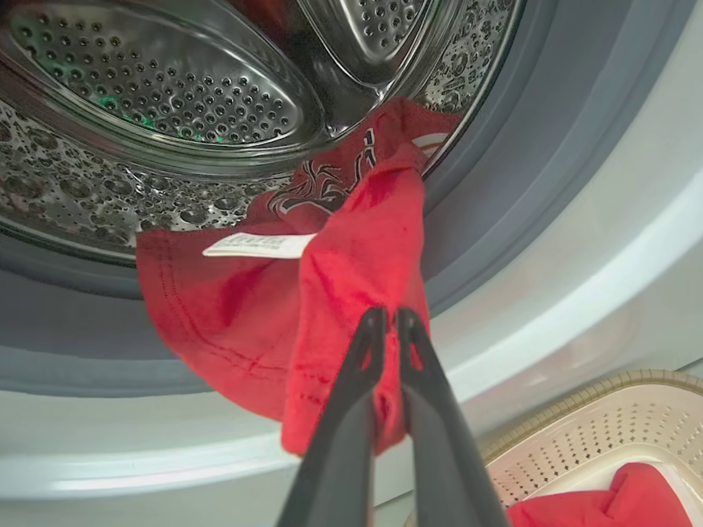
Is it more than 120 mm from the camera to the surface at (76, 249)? Yes.
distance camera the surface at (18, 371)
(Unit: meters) 0.158 m.
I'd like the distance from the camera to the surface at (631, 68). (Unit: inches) 4.3 in.
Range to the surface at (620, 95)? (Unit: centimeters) 11.4 cm.
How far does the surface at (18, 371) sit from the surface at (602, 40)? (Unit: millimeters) 240 mm.
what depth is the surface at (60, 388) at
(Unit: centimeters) 16.6 cm.
